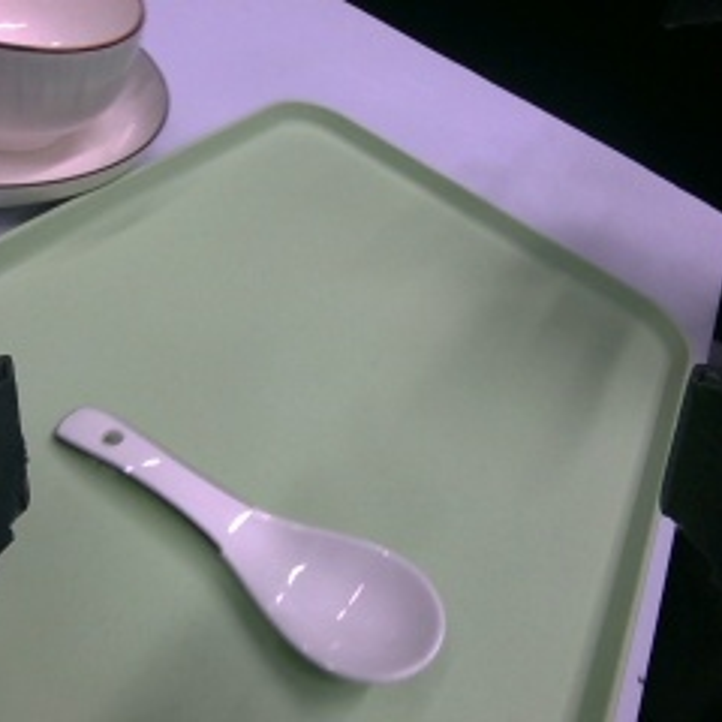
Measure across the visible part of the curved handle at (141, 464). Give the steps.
Physical span ≈ 6.6 cm
Edge pixels: (69, 415), (233, 526)
Span in pixels = √((233 - 69)² + (526 - 415)²) = 198 px
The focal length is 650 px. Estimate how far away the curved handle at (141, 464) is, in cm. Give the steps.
Depth = focal length × physical span / span in pixels = 650 × 6.6 / 198 = 21.7 cm
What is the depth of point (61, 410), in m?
0.22
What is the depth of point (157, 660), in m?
0.18
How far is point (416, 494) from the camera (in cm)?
23.9
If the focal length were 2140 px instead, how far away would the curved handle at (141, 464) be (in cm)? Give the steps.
Depth = focal length × physical span / span in pixels = 2140 × 6.6 / 198 = 71.3 cm
